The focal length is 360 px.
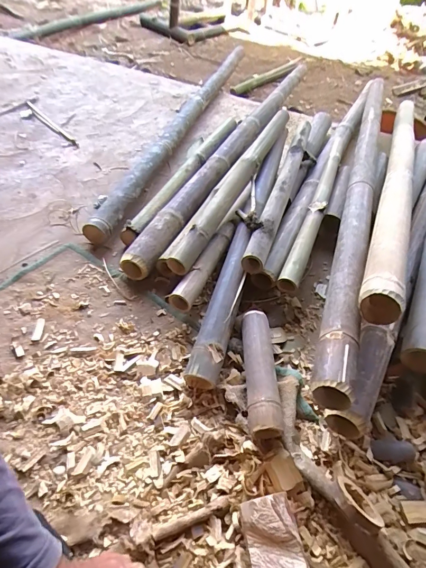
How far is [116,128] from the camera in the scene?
1.189 metres

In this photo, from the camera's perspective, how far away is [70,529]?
475 millimetres

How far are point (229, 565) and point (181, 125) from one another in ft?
3.642

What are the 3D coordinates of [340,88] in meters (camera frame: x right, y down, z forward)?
(0.744, -1.143, 2.096)

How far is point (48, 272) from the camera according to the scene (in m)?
0.749

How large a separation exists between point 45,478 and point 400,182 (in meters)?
0.921

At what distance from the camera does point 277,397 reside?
1.879 ft

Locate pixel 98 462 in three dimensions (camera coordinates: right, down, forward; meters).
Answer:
(-0.171, 0.266, 0.534)

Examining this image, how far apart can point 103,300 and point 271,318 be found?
34.4cm

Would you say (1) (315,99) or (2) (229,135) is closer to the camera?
(2) (229,135)

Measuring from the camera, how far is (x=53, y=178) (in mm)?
973

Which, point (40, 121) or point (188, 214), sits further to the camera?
point (40, 121)

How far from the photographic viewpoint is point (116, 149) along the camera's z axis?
110.0cm

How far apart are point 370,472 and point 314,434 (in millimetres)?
97

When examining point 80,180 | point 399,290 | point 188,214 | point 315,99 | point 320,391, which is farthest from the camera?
point 315,99

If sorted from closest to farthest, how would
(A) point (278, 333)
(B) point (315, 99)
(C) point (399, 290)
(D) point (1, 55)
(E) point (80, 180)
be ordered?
(C) point (399, 290), (A) point (278, 333), (E) point (80, 180), (D) point (1, 55), (B) point (315, 99)

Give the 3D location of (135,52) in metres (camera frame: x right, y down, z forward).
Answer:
(-0.437, -1.297, 2.009)

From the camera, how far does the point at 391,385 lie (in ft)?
2.126

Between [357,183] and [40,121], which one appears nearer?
[357,183]

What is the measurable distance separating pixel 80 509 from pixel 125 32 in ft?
7.886

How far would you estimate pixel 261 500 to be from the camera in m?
0.468

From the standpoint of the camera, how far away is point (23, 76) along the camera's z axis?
52.12 inches

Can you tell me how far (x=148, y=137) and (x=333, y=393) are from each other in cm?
99.7
